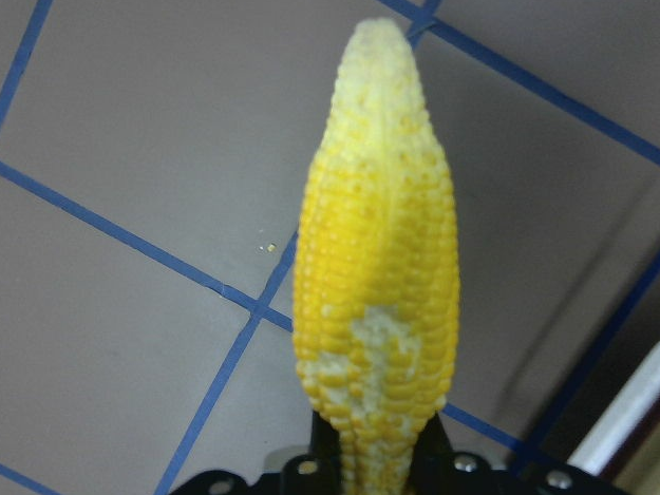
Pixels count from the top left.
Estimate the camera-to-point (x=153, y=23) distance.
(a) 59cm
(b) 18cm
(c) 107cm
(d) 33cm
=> (d) 33cm
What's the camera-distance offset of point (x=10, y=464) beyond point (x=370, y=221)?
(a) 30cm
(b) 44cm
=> (a) 30cm
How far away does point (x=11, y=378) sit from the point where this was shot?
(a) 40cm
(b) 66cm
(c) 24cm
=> (a) 40cm
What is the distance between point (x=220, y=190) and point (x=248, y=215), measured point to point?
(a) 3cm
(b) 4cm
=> (a) 3cm
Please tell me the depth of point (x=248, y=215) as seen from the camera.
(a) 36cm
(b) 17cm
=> (a) 36cm
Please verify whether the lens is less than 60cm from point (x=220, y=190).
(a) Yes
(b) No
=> (a) Yes
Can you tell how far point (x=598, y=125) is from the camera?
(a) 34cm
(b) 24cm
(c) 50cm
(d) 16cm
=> (a) 34cm
